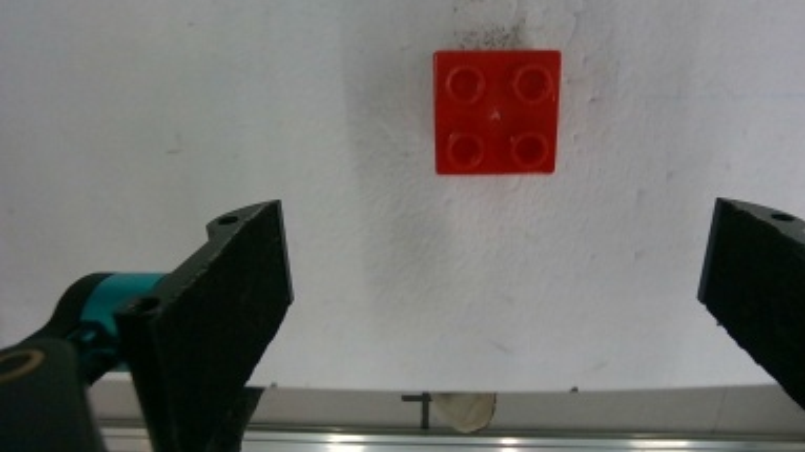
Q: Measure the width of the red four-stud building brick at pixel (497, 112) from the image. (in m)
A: 0.031 m.
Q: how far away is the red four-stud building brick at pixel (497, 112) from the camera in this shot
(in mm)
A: 116 mm.
